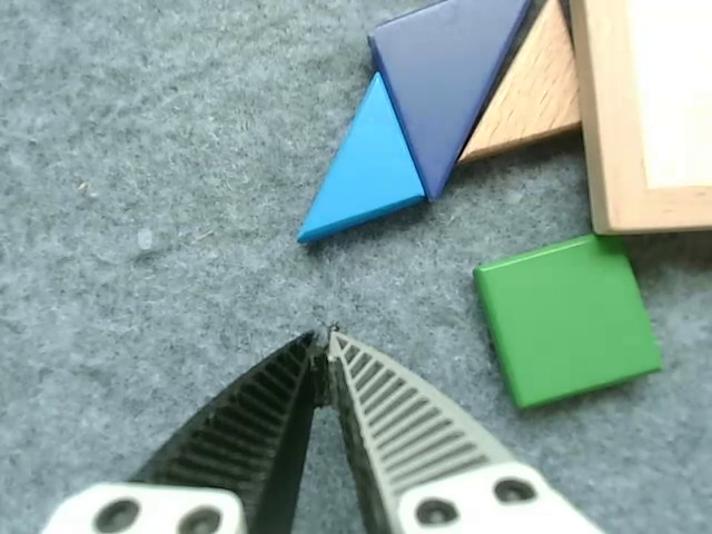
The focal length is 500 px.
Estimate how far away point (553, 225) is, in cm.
12.9
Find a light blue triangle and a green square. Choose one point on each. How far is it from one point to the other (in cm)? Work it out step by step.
Light blue triangle: at (362, 167), depth: about 12.6 cm
Green square: at (564, 316), depth: about 11.8 cm
Offset in the image plane: about 6.0 cm
Depth offset = 12.6 - 11.8 = 0.8 cm
Distance = sqrt(offset in the image plane^2 + depth offset^2) = sqrt(6.0^2 + 0.8^2) = 6.1 cm
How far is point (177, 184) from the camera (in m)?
0.140
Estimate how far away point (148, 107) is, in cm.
14.2
